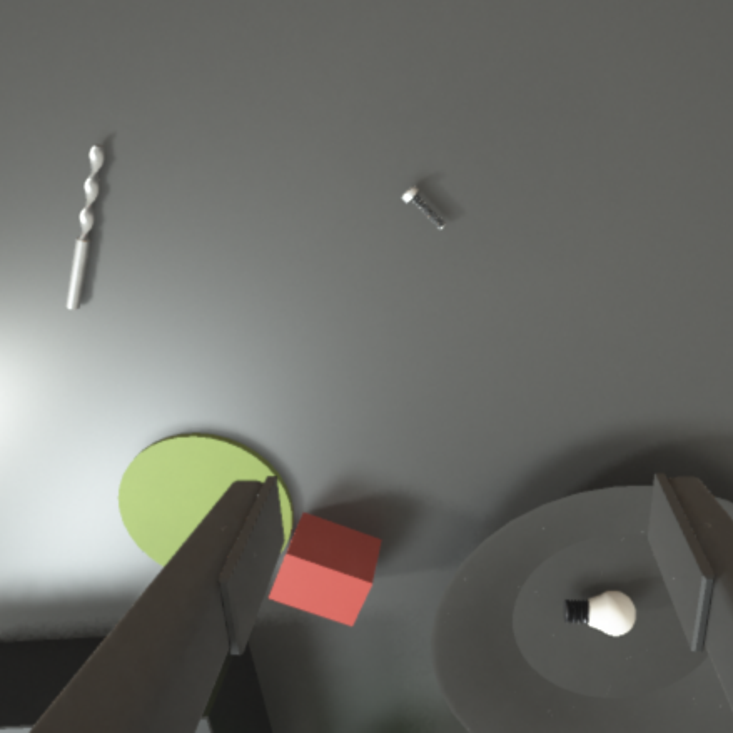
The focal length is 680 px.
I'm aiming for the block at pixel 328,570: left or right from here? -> Left.
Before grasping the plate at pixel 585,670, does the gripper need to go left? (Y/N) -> N.
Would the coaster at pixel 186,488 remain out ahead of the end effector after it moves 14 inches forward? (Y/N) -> N.
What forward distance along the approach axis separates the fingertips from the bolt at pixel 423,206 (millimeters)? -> ~168 millimeters.
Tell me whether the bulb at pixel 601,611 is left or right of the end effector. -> Right.
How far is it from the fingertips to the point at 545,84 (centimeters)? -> ~19 centimeters.
